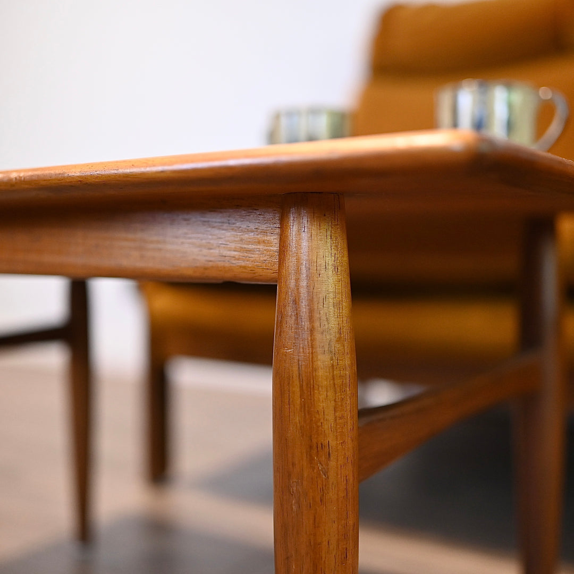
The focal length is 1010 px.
**How far is the pewter mug @ x=501, y=110 from me, looking through this camera?
a) 830.5 cm b) 386.9 cm c) 180.2 cm d) 83.9 cm**
d

**Depth to the spot at x=411, y=334, please.
a) 209.0 cm b) 116.4 cm**
b

**Of the two, the spot at x=512, y=280 and the spot at x=471, y=91, which is closest to the camera?
a) the spot at x=512, y=280 b) the spot at x=471, y=91**
b

**please estimate depth for the spot at x=176, y=173
a) 16.6 cm b) 31.0 cm c) 57.9 cm d) 108.2 cm**
c

